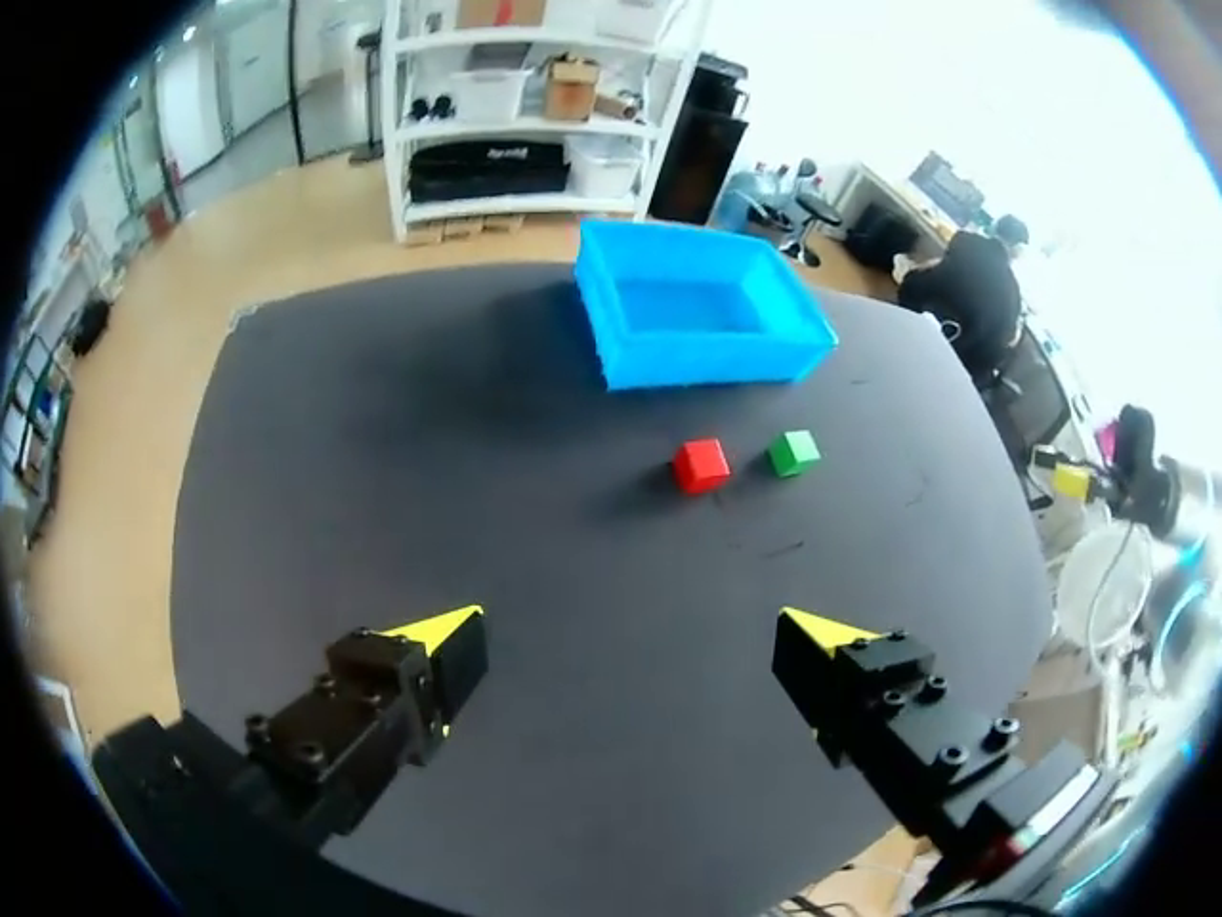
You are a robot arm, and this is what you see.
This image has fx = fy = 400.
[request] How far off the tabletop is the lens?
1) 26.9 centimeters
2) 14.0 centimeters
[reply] 1
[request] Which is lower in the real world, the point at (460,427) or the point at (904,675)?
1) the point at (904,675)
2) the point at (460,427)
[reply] 2
